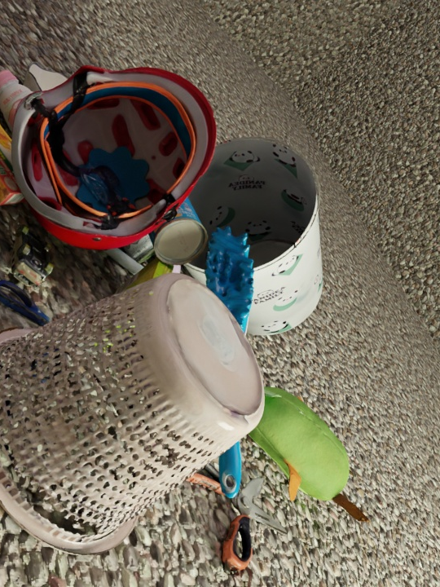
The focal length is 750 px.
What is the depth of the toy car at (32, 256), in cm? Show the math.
Edge pixels: (28, 227), (28, 284)
Real span across the view ≈ 6.4 cm
Apparent span = 284 − 227 = 57 px
Depth = focal length × real span ÷ apparent span = 750 × 6.4 ÷ 57 = 84.2 cm
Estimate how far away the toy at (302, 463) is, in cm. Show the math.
Edge pixels: (272, 387), (357, 520)
Real span across the view ≈ 22.7 cm
Apparent span = √((357 − 272)² + (520 − 387)²) = 158 px
Depth = focal length × real span ÷ apparent span = 750 × 22.7 ÷ 158 = 107.8 cm
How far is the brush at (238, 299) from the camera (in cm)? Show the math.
Edge pixels: (229, 227), (229, 498)
Real span across the view ≈ 32.7 cm
Apparent span = 498 − 227 = 271 px
Depth = focal length × real span ÷ apparent span = 750 × 32.7 ÷ 271 = 90.5 cm
